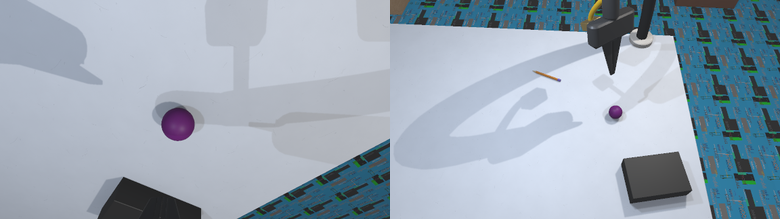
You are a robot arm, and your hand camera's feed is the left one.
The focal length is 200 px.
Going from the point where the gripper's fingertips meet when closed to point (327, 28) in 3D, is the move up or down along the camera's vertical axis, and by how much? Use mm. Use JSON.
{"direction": "up", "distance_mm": 140}

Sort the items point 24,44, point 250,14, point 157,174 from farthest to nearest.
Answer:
point 157,174
point 24,44
point 250,14

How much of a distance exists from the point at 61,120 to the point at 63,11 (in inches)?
5.93

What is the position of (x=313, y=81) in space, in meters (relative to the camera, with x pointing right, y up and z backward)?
(0.144, 0.035, -0.249)

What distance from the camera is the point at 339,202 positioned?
64.82 inches

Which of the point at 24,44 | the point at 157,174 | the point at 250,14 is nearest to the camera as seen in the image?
the point at 250,14

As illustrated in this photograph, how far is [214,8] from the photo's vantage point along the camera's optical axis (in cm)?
21.0

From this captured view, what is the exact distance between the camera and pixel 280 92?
259 mm

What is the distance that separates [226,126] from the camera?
11.40 inches

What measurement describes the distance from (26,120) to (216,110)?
27.2 cm

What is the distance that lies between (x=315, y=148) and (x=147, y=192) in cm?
28.1

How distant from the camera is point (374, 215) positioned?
1.72m

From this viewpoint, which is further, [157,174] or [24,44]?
[157,174]

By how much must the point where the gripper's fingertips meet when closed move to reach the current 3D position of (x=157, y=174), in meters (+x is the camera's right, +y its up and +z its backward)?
(-0.043, -0.057, -0.226)

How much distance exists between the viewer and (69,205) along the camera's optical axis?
1.329 ft

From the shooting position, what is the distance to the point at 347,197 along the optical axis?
1602mm

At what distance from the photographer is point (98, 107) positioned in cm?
27.9

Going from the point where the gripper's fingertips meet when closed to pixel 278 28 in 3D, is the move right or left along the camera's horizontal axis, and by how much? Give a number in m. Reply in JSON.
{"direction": "right", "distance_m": 0.109}

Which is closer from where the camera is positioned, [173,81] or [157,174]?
[173,81]

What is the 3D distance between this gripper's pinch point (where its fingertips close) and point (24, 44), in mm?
247

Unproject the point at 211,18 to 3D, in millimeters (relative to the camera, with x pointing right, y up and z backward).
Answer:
(18, 96, -215)

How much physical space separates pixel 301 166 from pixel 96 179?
347 mm

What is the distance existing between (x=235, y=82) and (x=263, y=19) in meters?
0.08

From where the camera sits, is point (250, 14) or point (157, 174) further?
point (157, 174)

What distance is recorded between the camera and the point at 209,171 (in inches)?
13.42

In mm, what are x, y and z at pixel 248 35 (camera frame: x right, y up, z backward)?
(58, 81, -223)

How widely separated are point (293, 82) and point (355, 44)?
72 millimetres
